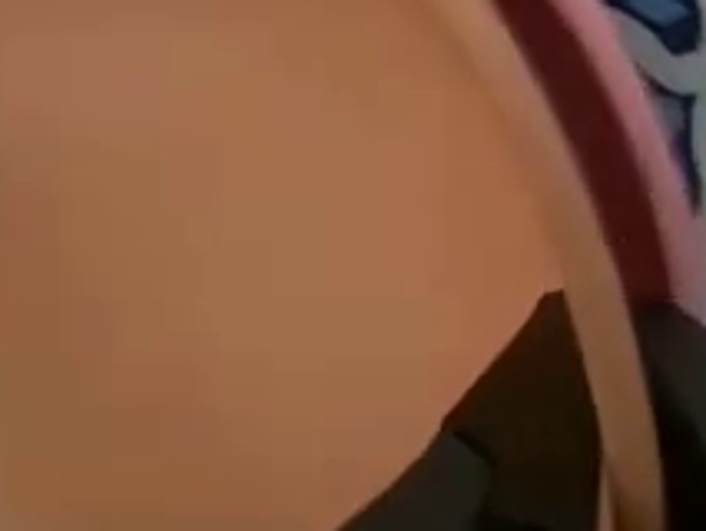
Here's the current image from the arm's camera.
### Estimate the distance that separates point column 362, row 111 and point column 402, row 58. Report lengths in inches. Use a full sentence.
The distance of point column 362, row 111 from point column 402, row 58 is about 0.4 inches.

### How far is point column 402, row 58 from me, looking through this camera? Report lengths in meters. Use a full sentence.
Looking through the camera, point column 402, row 58 is about 0.119 meters away.

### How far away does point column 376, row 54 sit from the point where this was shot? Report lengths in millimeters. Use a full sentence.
From where the picture was taken, point column 376, row 54 is about 121 millimeters away.

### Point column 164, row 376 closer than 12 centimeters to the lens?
No.

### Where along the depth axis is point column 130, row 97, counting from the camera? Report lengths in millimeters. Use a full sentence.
The distance between the lens and point column 130, row 97 is 142 millimeters.

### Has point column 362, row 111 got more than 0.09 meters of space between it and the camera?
Yes.

